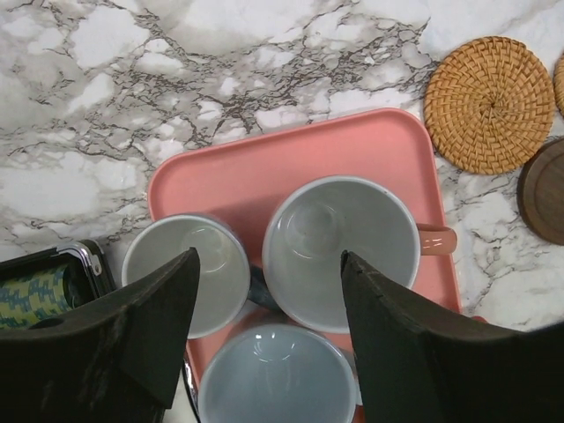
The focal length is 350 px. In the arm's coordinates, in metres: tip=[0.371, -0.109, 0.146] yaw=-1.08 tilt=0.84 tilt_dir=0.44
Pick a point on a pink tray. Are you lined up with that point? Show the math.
Pink tray: pixel (238, 181)
Going straight down, the gripper lands at: (268, 252)
Offset right in the image: about -0.022 m
Offset up in the image: about 0.041 m
Image right, in the arm's axes = (cos(yaw), sin(yaw)) = (cos(-1.08), sin(-1.08)) = (0.471, -0.882)
Image up, in the arm's axes = (-sin(yaw), cos(yaw)) = (0.882, 0.471)
Move = offset right * image right + offset up * image up = -0.022 * (0.471, -0.882) + 0.041 * (0.882, 0.471) = (0.026, 0.039) m
Goal = tip + move = (0.371, -0.109) + (0.026, 0.039) = (0.397, -0.070) m
Length of the move = sqrt(0.026^2 + 0.039^2) = 0.047 m
Lined up (within 0.02 m)? 0.047 >= 0.02, so no
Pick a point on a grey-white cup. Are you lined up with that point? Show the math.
Grey-white cup: pixel (278, 374)
Going straight down, the gripper lands at: (268, 252)
Offset right in the image: about 0.007 m
Offset up in the image: about -0.090 m
Image right, in the arm's axes = (cos(yaw), sin(yaw)) = (cos(-1.08), sin(-1.08)) = (0.471, -0.882)
Image up, in the arm's axes = (-sin(yaw), cos(yaw)) = (0.882, 0.471)
Move = offset right * image right + offset up * image up = 0.007 * (0.471, -0.882) + (-0.090) * (0.882, 0.471) = (-0.076, -0.049) m
Goal = tip + move = (0.371, -0.109) + (-0.076, -0.049) = (0.295, -0.158) m
Length of the move = sqrt((-0.076)^2 + (-0.049)^2) = 0.090 m
Lined up (within 0.02 m)? 0.090 >= 0.02, so no
